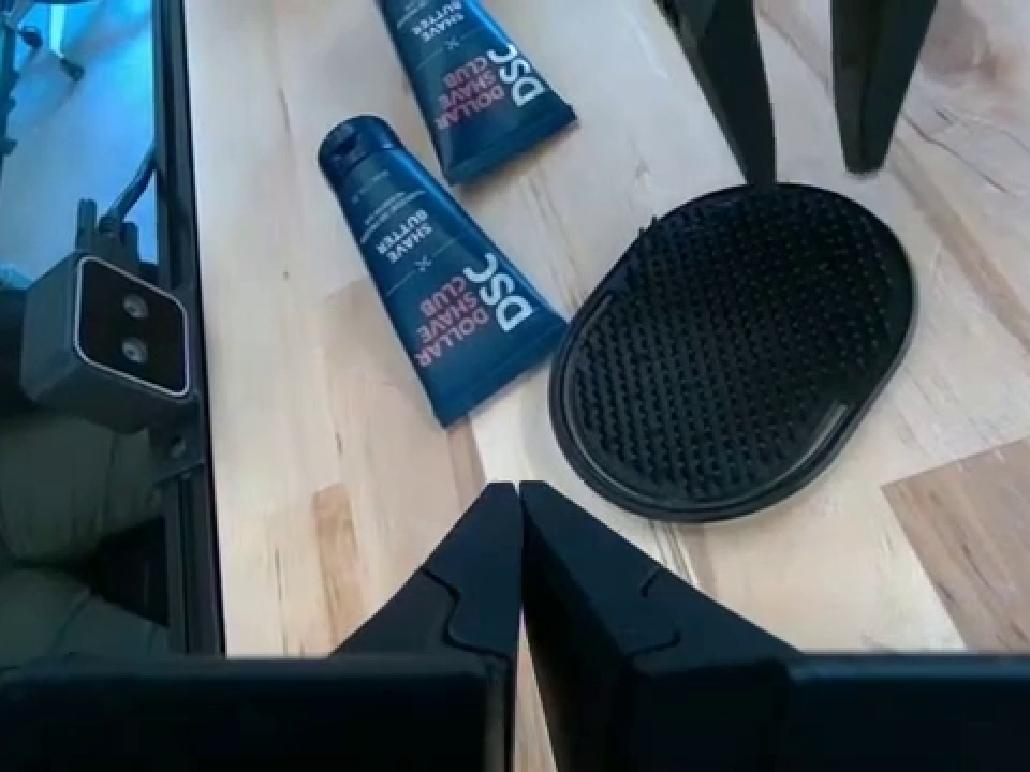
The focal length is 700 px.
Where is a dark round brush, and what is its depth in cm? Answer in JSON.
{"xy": [737, 350], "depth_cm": 17.3}
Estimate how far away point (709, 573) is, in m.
0.160
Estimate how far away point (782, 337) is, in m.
0.169
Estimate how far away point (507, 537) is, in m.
0.083
